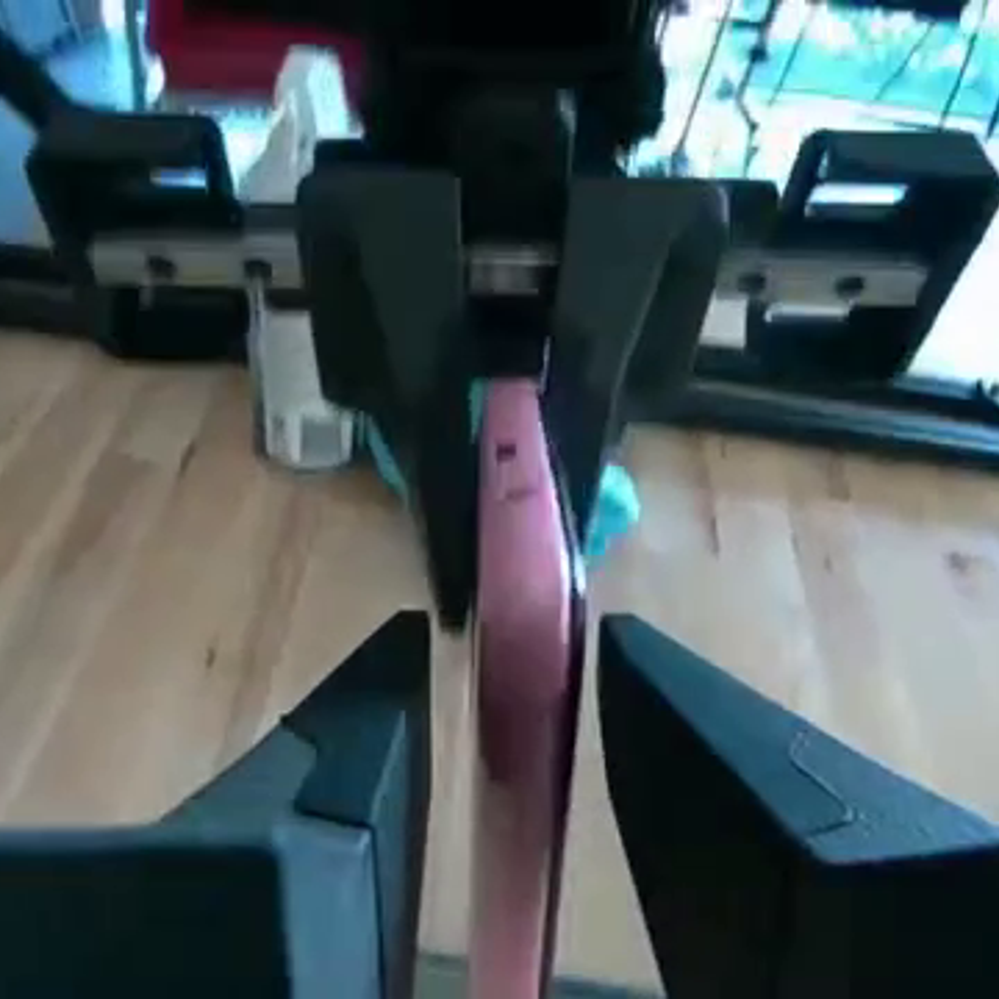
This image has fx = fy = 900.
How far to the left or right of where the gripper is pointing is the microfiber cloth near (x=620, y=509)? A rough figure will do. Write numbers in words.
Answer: eight centimetres right
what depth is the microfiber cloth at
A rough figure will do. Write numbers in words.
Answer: forty-eight centimetres
